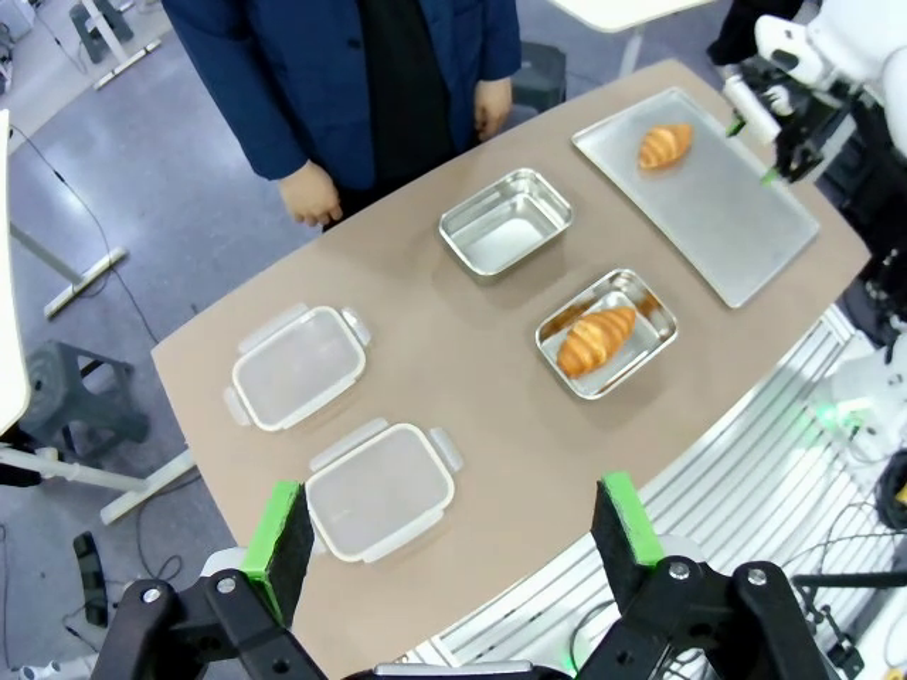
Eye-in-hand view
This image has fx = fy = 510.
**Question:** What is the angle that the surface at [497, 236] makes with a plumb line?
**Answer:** 88°

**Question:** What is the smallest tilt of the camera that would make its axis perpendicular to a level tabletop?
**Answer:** 20°

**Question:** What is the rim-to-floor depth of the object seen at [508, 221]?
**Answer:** 2.1 inches

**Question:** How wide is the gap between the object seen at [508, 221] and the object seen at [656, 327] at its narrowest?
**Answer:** 3.5 inches

